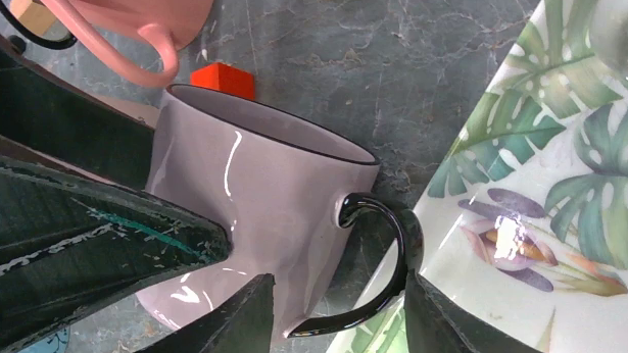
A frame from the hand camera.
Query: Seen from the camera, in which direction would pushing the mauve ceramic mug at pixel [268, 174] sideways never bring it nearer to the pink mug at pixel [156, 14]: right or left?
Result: Right
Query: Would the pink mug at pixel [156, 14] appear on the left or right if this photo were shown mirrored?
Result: Right
